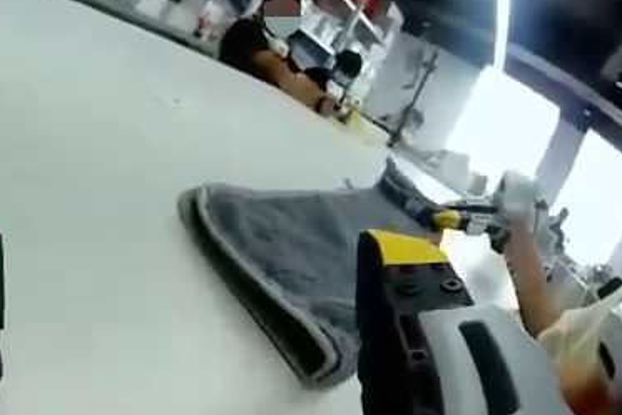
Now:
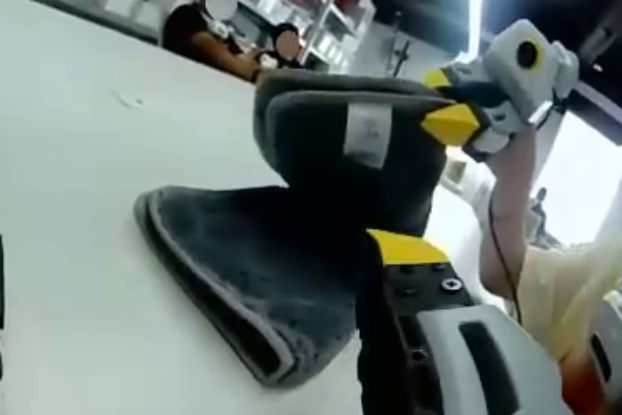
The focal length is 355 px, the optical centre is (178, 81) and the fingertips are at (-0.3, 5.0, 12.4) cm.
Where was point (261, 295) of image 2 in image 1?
[304, 293]
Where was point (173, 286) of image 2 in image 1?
[217, 283]
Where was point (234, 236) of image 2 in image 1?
[278, 235]
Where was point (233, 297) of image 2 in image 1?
[280, 294]
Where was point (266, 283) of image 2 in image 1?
[310, 282]
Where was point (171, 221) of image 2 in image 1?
[219, 217]
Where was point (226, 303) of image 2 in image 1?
[274, 301]
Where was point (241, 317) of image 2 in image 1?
[289, 314]
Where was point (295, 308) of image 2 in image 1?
[333, 307]
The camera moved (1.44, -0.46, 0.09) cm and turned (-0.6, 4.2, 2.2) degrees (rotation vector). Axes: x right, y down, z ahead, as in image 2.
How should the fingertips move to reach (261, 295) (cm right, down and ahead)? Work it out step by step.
Same point in image 1: (304, 293)
Lens distortion: too large to triangulate
Depth ≈ 16.4 cm
Right of the camera ≈ 4.5 cm
Down from the camera ≈ 11.6 cm
Offset = (right, down, depth) - fingertips = (4.5, 11.6, 16.4) - (-0.3, 5.0, 12.4) = (4.8, 6.6, 4.0) cm
Would closing now pinch that exact spot? no
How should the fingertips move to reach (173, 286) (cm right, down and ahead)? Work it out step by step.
Same point in image 1: (217, 283)
Lens distortion: too large to triangulate
Depth ≈ 17.0 cm
Right of the camera ≈ -0.3 cm
Down from the camera ≈ 11.1 cm
Offset = (right, down, depth) - fingertips = (-0.3, 11.1, 17.0) - (-0.3, 5.0, 12.4) = (0.0, 6.1, 4.6) cm
Would closing now pinch that exact spot? no
